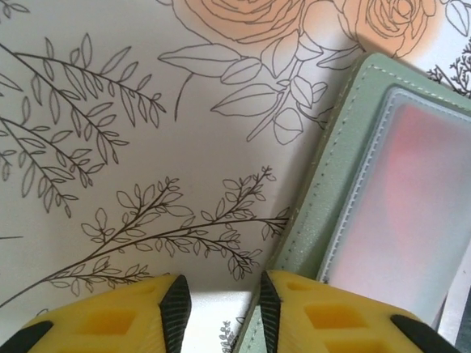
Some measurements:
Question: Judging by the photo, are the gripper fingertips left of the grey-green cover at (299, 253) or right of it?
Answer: left

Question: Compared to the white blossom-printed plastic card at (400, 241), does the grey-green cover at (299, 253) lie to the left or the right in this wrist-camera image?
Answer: left

